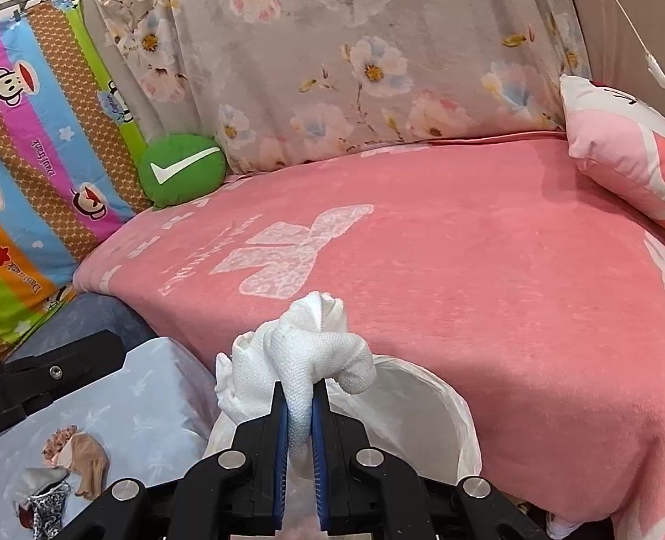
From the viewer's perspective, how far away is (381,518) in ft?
0.190

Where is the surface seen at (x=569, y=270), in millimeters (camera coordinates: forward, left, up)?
(321, -268, 8)

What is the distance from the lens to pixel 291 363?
0.393 ft

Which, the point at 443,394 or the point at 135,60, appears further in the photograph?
the point at 135,60

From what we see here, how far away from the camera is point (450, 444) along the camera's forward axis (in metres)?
0.277

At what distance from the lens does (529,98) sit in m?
0.636

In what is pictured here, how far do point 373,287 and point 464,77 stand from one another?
61.8cm

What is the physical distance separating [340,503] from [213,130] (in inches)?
53.26

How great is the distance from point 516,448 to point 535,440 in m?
0.026

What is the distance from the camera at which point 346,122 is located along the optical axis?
3.045ft

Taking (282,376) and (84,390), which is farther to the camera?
(84,390)

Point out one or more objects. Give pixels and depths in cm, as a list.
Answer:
- white plastic bag (437, 409): 29.3 cm
- crumpled white tissue wad (315, 348): 12.4 cm

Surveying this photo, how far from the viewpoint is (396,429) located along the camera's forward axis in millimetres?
370

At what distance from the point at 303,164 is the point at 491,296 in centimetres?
84.0

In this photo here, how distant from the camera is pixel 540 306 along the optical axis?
29.7cm

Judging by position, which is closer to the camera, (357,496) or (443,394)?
(357,496)

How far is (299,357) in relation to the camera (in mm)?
121

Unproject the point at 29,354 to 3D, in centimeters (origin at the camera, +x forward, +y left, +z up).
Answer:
(70.1, 90.5, -22.2)
